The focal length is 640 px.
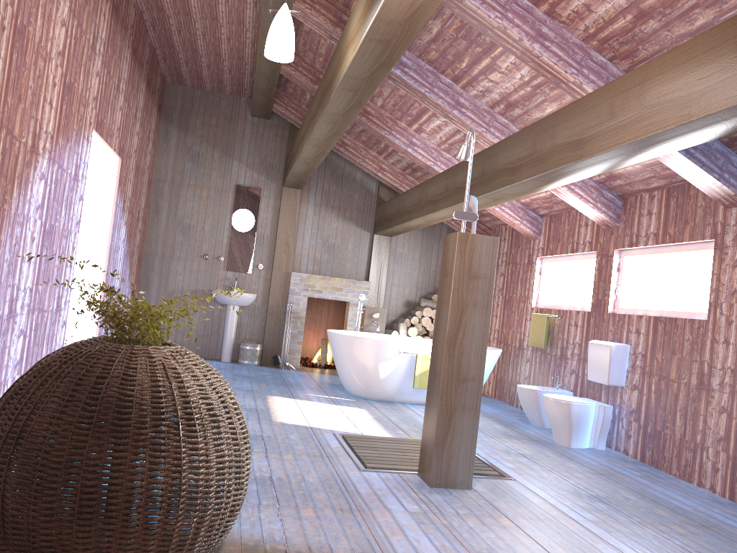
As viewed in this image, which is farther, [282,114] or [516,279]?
[282,114]

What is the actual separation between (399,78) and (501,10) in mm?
1599

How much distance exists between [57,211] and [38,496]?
9.82 feet

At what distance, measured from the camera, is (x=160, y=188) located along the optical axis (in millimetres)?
8588

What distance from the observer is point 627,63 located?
13.2ft

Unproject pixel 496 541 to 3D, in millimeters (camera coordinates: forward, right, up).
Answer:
(2893, 579, -1202)

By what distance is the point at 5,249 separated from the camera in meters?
3.59

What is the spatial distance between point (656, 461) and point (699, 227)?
180 cm

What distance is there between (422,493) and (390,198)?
611 cm

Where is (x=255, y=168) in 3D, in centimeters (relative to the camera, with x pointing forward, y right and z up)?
(886, -156, 150)

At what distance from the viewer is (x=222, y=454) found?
87.4 inches

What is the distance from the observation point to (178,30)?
22.2 feet

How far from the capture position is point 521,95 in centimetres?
508

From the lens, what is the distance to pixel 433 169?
7107mm

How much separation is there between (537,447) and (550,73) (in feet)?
9.50

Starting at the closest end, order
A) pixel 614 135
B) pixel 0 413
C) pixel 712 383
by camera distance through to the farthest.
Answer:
pixel 0 413
pixel 614 135
pixel 712 383

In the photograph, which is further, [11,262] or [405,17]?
[11,262]

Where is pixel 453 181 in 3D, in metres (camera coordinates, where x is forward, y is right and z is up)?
(5.98, 0.79, 0.89)

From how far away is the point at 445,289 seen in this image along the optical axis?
150 inches

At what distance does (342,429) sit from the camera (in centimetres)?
499

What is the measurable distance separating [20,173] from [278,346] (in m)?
5.41

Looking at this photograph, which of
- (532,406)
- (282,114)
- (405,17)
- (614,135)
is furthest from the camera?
(282,114)
